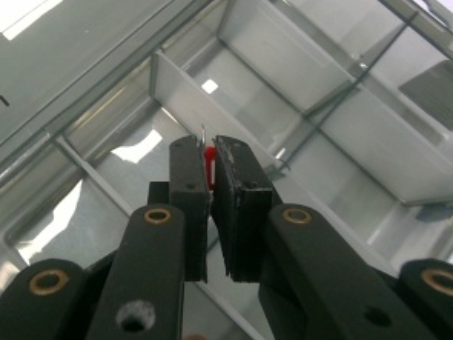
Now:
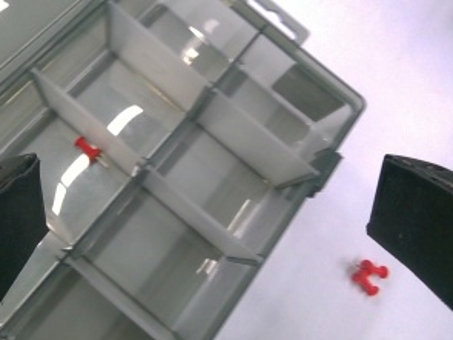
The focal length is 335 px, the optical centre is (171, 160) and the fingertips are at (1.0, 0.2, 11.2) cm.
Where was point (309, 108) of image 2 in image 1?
[448, 114]
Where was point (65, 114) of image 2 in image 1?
[173, 104]
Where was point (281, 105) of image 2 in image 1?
[409, 109]
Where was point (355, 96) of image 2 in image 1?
out of view
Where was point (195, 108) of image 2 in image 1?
[318, 106]
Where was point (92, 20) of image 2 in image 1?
[220, 0]
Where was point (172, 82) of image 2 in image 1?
[293, 75]
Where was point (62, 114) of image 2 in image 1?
[167, 105]
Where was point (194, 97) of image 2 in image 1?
[323, 93]
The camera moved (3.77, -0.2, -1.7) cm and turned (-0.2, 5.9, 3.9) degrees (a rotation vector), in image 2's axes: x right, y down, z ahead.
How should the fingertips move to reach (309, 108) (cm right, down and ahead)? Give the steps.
Match in image 1: (448, 114)
Lens distortion: small
Without the rotation = (448, 114) rotated by (0.2, -5.9, -3.9) degrees = (391, 100)
Disparity in x = 391 - 309 = 82 px
Pixels from centre = 391 - 171 = 220 px
Depth = (focal length * move right - pixels from centre * move ahead) / disparity = (335 * 3.77 - 220 * (-1.7)) / 82 = (1262.95 - (-374)) / 82 = 1636.95 / 82 = 20.0 cm
Right of the camera = (x - centre x) * depth / focal length = (309 - 171) * 20.0 / 335 = 8.2 cm
Down from the camera = (y - centre y) * depth / focal length = (108 - 160) * 20.0 / 335 = -3.1 cm
Offset = (right, down, depth) - fingertips = (8.2, -3.1, 20.0) - (1.0, 0.2, 11.2) = (7.2, -3.3, 8.8) cm
Would closing now pinch that exact spot? no
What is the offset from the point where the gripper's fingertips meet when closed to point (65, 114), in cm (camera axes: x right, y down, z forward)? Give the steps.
Match in image 1: (173, 104)
Lens distortion: small
Without the rotation = (173, 104) rotated by (0.2, -5.9, -3.9) degrees = (135, 104)
Disparity in x = 135 - 65 = 70 px
Pixels from centre = 135 - 171 = -36 px
Depth = (focal length * move right - pixels from centre * move ahead) / disparity = (335 * 3.77 - (-36) * (-1.7)) / 70 = (1262.95 - 61.2) / 70 = 1201.75 / 70 = 17.2 cm
Right of the camera = (x - centre x) * depth / focal length = (65 - 171) * 17.2 / 335 = -5.4 cm
Down from the camera = (y - centre y) * depth / focal length = (114 - 160) * 17.2 / 335 = -2.4 cm
Offset = (right, down, depth) - fingertips = (-5.4, -2.4, 17.2) - (1.0, 0.2, 11.2) = (-6.4, -2.6, 6.0) cm
Would closing now pinch that exact spot? no
